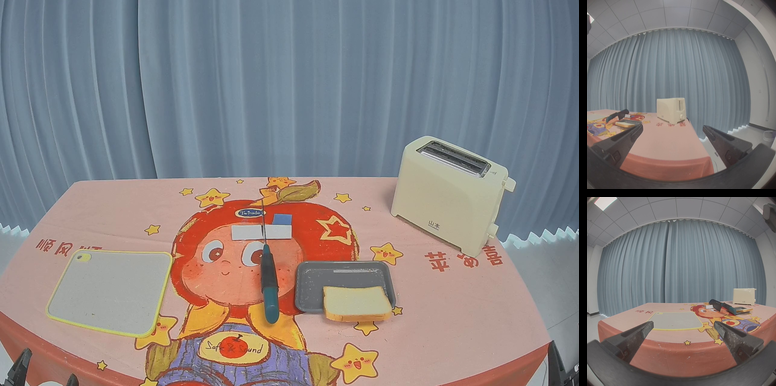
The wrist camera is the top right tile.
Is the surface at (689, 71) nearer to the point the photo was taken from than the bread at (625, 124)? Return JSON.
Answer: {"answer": false}
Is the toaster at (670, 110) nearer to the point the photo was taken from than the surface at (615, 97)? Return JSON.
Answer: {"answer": true}
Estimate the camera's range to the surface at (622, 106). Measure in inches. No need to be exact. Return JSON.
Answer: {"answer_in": 41}
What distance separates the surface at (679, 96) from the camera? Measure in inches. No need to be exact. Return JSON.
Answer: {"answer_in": 48}
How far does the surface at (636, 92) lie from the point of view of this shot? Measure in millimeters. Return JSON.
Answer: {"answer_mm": 1103}
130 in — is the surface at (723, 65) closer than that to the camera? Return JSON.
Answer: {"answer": true}
